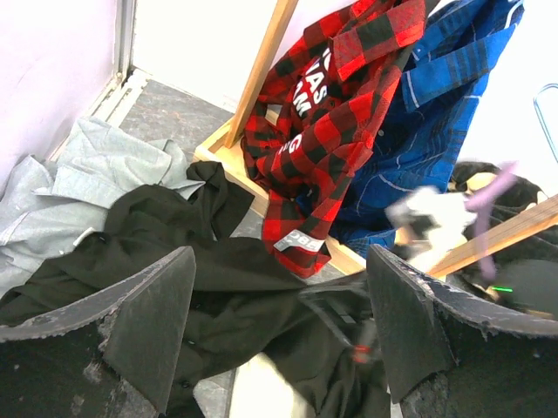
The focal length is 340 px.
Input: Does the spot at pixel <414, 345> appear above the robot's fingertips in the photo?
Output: No.
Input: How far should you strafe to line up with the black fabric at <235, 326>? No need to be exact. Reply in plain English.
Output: About 5 centimeters to the left, I think.
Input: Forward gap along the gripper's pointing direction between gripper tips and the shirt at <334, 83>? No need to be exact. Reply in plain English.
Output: 33 centimeters ahead.
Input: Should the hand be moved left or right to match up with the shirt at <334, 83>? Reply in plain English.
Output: From what I can see, right.
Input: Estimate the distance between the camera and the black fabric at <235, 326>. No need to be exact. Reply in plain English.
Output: Somewhere near 39 centimeters.
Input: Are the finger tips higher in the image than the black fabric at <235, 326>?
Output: Yes.
